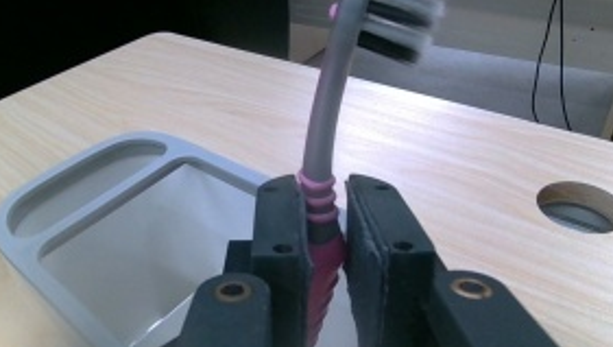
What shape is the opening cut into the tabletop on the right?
Round
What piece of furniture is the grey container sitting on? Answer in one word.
Table
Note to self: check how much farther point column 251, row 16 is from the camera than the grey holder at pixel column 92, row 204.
Depth-wise, point column 251, row 16 exceeds the grey holder at pixel column 92, row 204 by 1192 mm.
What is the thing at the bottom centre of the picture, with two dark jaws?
It is the robot's gripper.
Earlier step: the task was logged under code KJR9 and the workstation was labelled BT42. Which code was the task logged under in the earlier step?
The task was logged under code KJR9.
